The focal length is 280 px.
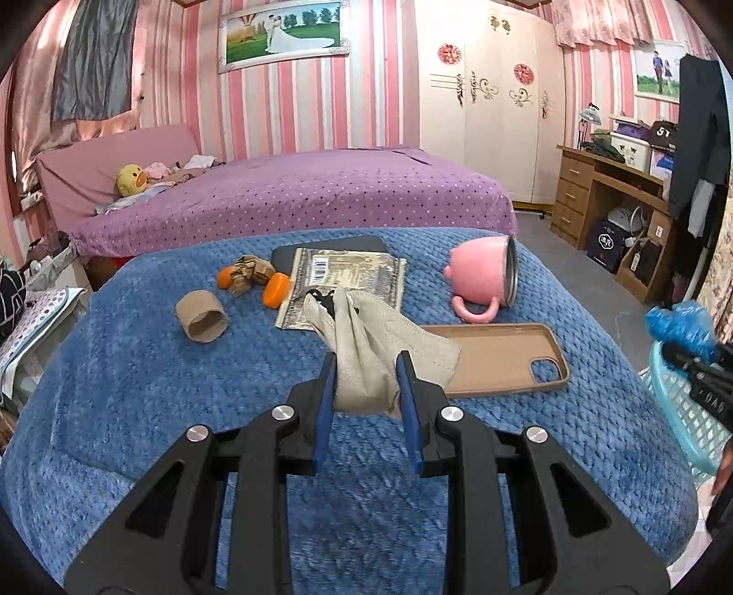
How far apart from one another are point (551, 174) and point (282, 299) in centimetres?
297.3

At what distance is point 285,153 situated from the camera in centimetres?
255.2

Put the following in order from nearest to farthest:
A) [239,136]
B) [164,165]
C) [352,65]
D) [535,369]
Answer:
1. [535,369]
2. [164,165]
3. [352,65]
4. [239,136]

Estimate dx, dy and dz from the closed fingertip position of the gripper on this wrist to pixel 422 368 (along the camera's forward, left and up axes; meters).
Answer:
(0.017, -0.031, -0.007)

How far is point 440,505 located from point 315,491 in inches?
3.03

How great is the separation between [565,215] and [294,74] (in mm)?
2755

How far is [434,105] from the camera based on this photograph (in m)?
1.894

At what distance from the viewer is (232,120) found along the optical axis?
7.467 ft

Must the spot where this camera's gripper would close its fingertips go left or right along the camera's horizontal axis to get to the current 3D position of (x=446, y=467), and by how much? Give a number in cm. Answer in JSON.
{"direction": "right", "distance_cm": 2.2}

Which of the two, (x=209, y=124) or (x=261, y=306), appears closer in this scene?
(x=261, y=306)

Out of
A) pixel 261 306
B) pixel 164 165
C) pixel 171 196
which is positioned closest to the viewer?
pixel 261 306

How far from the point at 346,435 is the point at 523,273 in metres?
0.302

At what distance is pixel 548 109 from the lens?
187.3 centimetres

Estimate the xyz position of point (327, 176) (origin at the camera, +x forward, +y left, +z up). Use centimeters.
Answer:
(104.6, 15.2, 45.2)

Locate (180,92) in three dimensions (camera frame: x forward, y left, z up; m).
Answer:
(1.927, 1.961, 2.097)

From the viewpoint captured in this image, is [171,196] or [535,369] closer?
[535,369]

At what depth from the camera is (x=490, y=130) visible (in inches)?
79.14

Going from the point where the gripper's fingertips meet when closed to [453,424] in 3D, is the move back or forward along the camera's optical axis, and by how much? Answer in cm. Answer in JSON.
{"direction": "back", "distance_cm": 6.1}

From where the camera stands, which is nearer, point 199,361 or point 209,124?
point 199,361

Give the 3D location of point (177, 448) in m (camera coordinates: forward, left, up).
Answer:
(0.053, 0.050, -0.041)

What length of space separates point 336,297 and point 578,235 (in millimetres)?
2230

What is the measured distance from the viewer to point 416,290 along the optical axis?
1.067ft

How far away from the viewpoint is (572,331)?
0.793 ft

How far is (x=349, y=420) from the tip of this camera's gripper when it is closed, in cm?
8.1

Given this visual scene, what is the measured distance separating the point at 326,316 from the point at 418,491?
0.122 m

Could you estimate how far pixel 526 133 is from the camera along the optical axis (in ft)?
6.607

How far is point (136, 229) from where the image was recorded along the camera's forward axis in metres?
0.872
